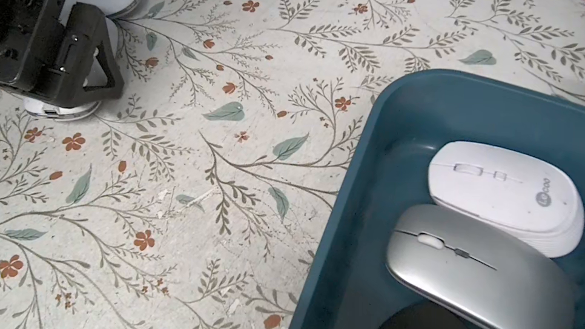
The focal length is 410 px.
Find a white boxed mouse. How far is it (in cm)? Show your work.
Position in the image: (507, 195)
Endpoints: (493, 226), (527, 155)
Size in the image = √((527 − 493)² + (226 − 155)²) = 79 px
Real size ≈ 5.3 cm
Distance from the camera = focal length × real size ÷ size in the image = 410 × 5.3 ÷ 79 = 27.5 cm
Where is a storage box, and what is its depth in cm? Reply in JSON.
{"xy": [513, 113], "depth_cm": 26.4}
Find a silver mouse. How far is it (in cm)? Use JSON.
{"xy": [482, 277], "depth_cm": 23.5}
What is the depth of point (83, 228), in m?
0.288
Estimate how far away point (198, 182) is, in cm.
30.4
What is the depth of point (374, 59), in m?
0.364
